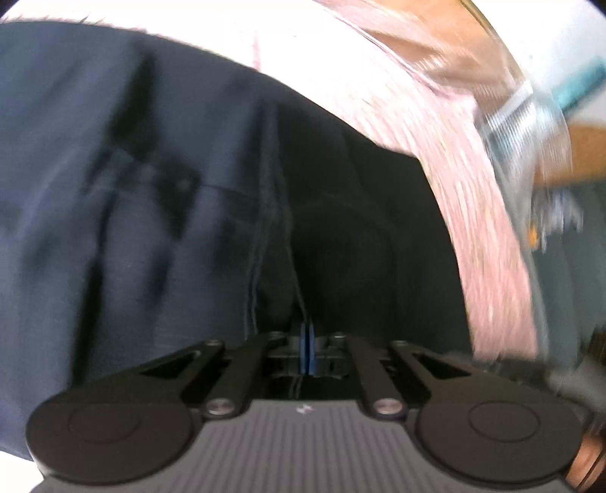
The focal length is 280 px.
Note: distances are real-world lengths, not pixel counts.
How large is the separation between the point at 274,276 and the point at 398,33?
0.504 m

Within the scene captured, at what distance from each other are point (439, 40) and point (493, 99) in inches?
10.16

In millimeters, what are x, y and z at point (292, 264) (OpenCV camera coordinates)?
(-11, 8, 181)

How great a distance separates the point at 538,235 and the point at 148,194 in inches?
61.12

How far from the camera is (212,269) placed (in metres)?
0.154

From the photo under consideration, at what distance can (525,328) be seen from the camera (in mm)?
393

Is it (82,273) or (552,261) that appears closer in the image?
(82,273)

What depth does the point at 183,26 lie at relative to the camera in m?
0.218

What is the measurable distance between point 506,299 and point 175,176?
1.558ft

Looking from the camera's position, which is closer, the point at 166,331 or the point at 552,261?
the point at 166,331

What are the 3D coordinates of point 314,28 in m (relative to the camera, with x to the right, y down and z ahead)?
(0.007, -0.353, 0.341)

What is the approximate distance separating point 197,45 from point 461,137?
52.4 cm

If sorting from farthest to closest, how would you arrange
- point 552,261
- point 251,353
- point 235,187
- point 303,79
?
1. point 552,261
2. point 303,79
3. point 235,187
4. point 251,353

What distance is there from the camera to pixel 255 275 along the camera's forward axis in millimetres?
166

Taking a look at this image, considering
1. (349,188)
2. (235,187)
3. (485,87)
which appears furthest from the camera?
(485,87)

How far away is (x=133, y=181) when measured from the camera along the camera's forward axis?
14.5 cm

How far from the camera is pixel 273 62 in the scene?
0.884 feet

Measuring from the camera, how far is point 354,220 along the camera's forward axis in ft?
0.739

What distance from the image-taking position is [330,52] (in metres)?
0.343

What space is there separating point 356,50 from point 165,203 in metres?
0.427

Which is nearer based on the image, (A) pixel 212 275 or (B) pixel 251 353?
(B) pixel 251 353

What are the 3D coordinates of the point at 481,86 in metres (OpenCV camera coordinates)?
(0.418, -0.404, 0.503)

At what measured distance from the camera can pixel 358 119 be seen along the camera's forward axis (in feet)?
1.010
